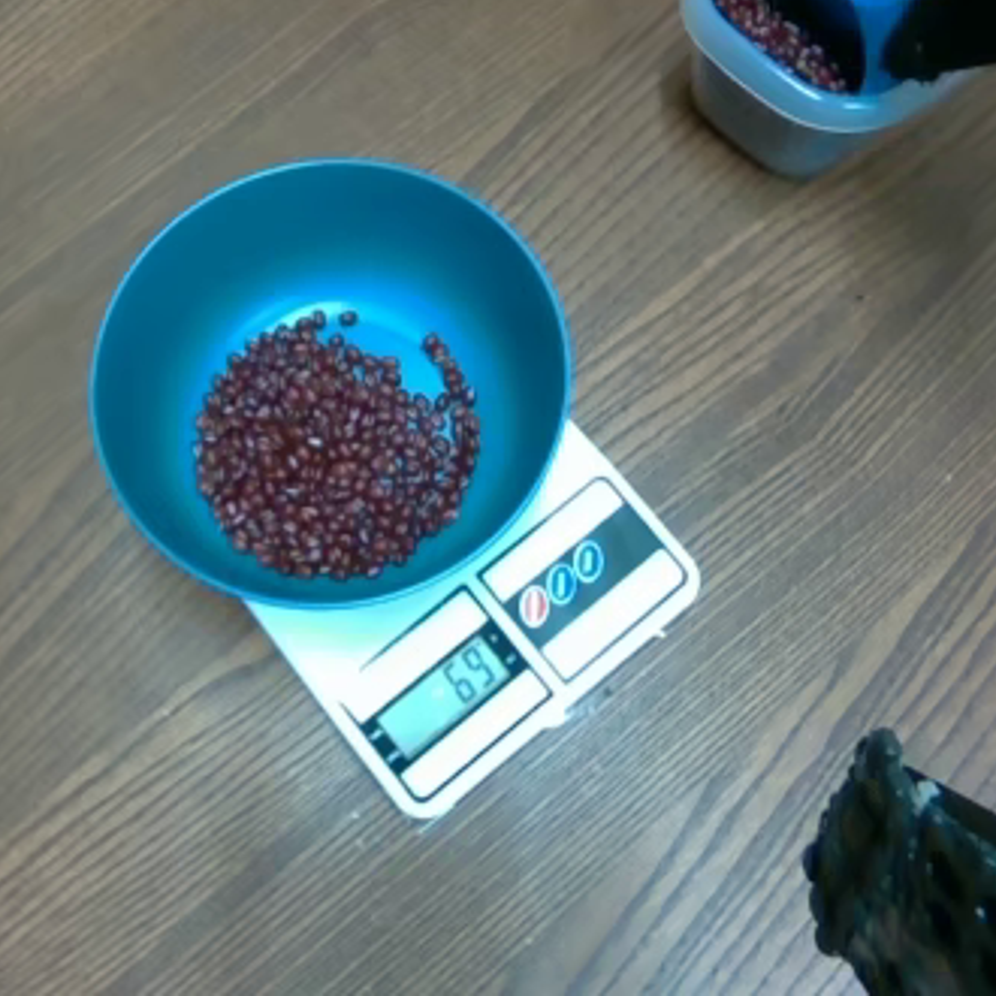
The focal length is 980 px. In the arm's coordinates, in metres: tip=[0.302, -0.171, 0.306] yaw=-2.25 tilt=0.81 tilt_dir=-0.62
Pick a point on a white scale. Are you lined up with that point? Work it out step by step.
White scale: pixel (448, 668)
Going straight down, the gripper lands at: (417, 813)
Offset right in the picture ≈ 0.013 m
Offset up in the picture ≈ 0.054 m
Picture right, in the arm's axes = (cos(yaw), sin(yaw)) = (cos(-2.25), sin(-2.25)) = (-0.628, -0.778)
Picture up, in the arm's axes = (-sin(yaw), cos(yaw)) = (0.778, -0.628)
Move = offset right × picture right + offset up × picture up = 0.013 × (-0.628, -0.778) + 0.054 × (0.778, -0.628) = (0.034, -0.044) m
Target = tip + move = (0.302, -0.171) + (0.034, -0.044) = (0.336, -0.215) m
Distance to move = √(0.034² + (-0.044)²) = 0.056 m
Lined up (within 0.02 m)? 0.056 ≥ 0.02, so no
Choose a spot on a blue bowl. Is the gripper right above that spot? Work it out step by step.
Blue bowl: pixel (333, 236)
Going straight down, the gripper lands at: (417, 813)
Offset right in the picture ≈ -0.032 m
Offset up in the picture ≈ 0.217 m
Picture right, in the arm's axes = (cos(yaw), sin(yaw)) = (cos(-2.25), sin(-2.25)) = (-0.628, -0.778)
Picture up, in the arm's axes = (-sin(yaw), cos(yaw)) = (0.778, -0.628)
Move = offset right × picture right + offset up × picture up = -0.032 × (-0.628, -0.778) + 0.217 × (0.778, -0.628) = (0.189, -0.111) m
Target = tip + move = (0.302, -0.171) + (0.189, -0.111) = (0.491, -0.282) m
Distance to move = √(0.189² + (-0.111)²) = 0.219 m
Lined up (within 0.02 m)? 0.219 ≥ 0.02, so no
